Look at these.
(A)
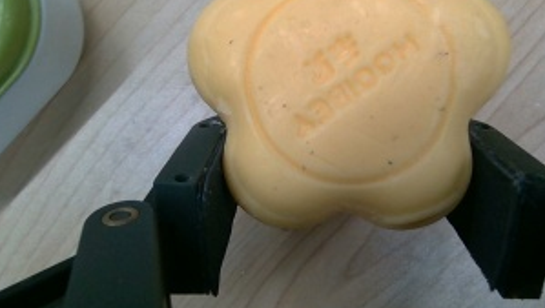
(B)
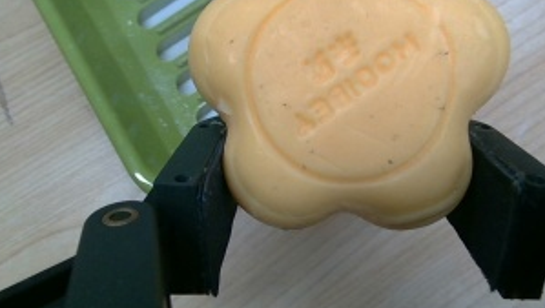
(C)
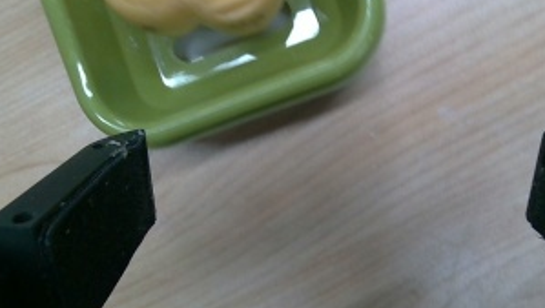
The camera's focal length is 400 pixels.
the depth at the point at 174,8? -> 10.5 centimeters
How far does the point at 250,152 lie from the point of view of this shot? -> 14.9 centimeters
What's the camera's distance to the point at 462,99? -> 13.6 centimeters
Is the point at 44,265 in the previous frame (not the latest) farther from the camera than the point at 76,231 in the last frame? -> Yes
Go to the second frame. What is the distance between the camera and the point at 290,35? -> 6.1 centimeters
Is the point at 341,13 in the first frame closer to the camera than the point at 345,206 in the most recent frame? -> Yes
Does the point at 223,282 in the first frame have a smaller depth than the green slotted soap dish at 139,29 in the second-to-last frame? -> Yes
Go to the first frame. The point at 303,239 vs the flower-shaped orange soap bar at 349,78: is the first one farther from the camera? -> Yes
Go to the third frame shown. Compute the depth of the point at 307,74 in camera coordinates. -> 10.7 centimeters
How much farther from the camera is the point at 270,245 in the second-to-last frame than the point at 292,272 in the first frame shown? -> 4.1 centimeters
